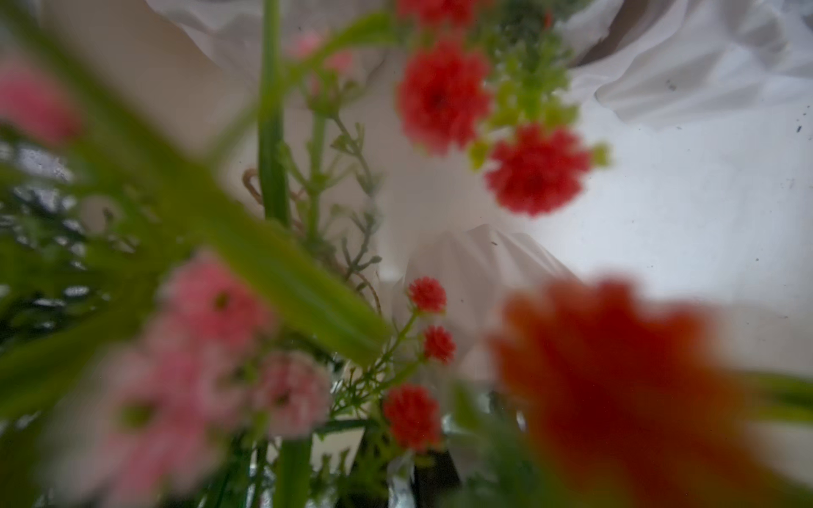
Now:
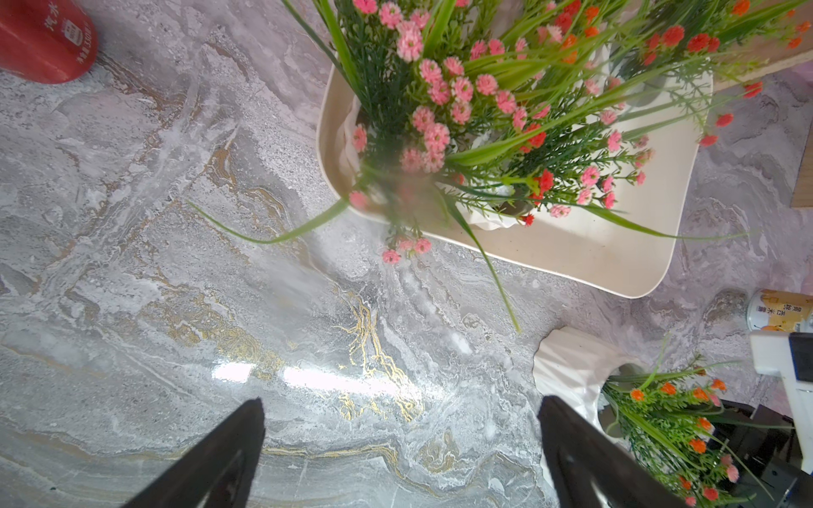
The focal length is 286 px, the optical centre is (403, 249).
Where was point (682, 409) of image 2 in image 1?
moved
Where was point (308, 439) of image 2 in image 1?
out of view
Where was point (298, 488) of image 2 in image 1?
out of view
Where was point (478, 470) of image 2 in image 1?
out of view
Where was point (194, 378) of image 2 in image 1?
out of view
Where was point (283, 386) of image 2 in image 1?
out of view
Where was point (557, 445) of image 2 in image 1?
on the gripper
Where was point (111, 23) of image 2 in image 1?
out of view
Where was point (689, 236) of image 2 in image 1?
out of view
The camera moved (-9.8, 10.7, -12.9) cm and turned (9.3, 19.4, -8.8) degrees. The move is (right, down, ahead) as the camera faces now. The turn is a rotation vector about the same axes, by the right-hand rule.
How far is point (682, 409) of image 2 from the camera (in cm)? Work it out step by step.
Match in image 1: it moved, so can't triangulate
Estimated depth: about 23.2 cm
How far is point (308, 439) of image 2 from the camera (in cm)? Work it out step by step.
Match in image 1: out of view, so can't triangulate
Estimated depth: about 28.0 cm
